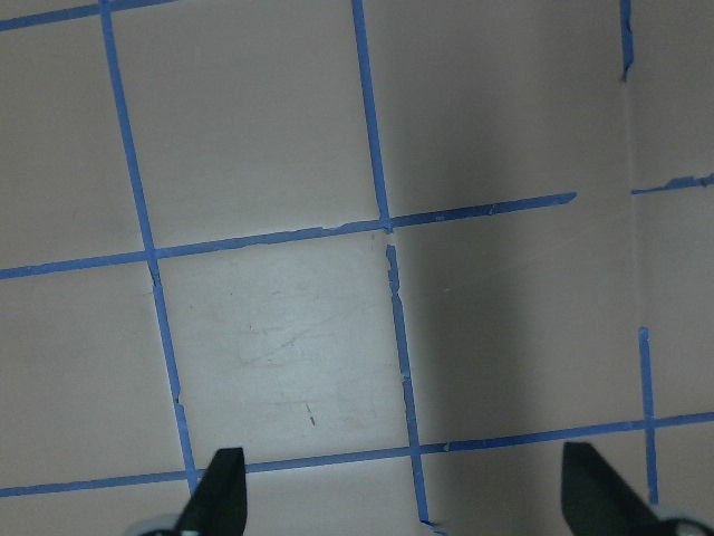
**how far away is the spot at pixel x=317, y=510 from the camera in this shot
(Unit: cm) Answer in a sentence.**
The range from the camera to the spot at pixel x=317, y=510 is 55.7cm.

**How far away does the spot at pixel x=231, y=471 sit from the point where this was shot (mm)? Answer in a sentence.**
The spot at pixel x=231, y=471 is at a depth of 131mm.

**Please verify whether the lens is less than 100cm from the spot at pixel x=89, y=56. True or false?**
True.

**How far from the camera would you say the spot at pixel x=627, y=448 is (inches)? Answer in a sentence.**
The spot at pixel x=627, y=448 appears at a camera distance of 21.1in.

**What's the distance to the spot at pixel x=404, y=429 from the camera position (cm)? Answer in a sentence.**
The spot at pixel x=404, y=429 has a depth from the camera of 54.1cm.

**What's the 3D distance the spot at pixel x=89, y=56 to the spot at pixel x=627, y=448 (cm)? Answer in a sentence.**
The segment joining the spot at pixel x=89, y=56 and the spot at pixel x=627, y=448 has a length of 66.7cm.

